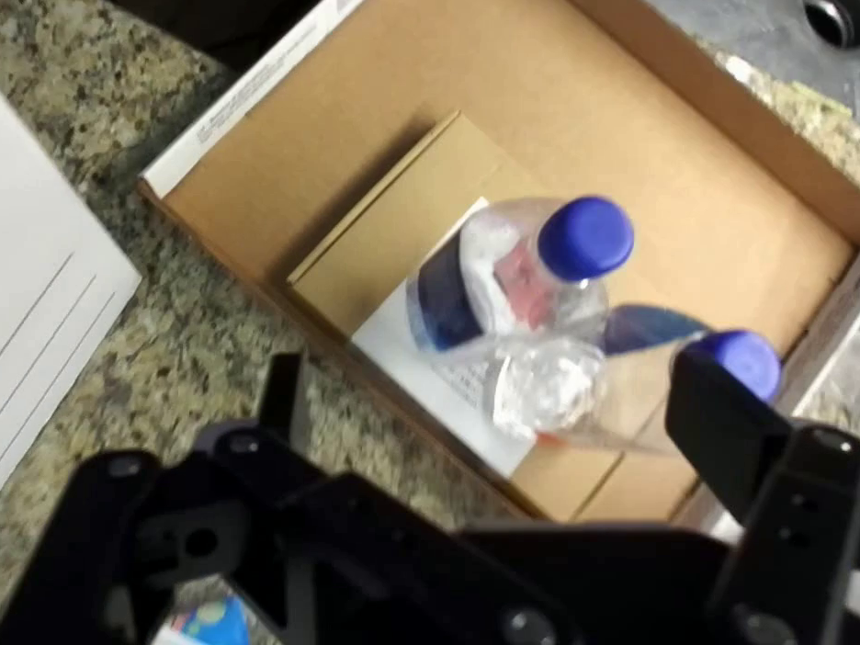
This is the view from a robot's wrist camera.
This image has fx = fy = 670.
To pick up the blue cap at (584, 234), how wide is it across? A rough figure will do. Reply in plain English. About 33 millimetres, judging by the image.
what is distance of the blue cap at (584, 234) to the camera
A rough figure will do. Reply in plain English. I'd say 241 millimetres.
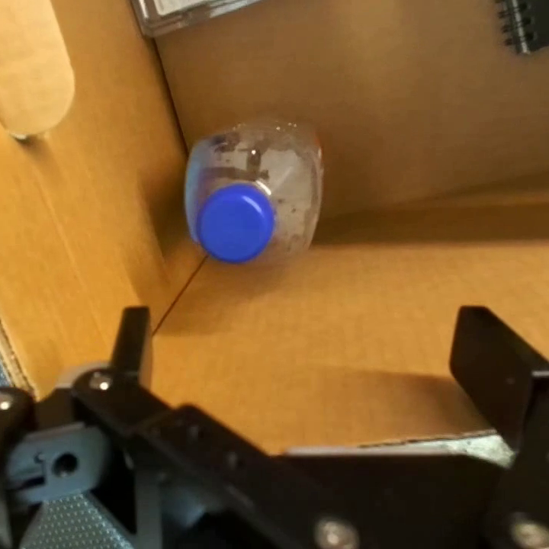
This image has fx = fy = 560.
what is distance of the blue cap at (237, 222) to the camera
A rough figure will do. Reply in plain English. I'd say 218 millimetres.
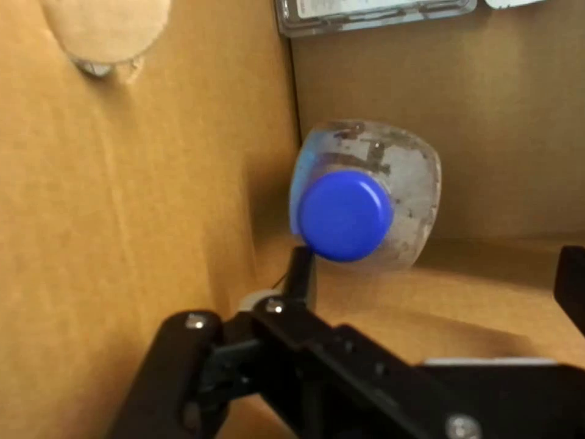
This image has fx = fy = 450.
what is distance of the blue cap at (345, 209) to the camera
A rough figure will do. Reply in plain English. I'd say 143 millimetres.
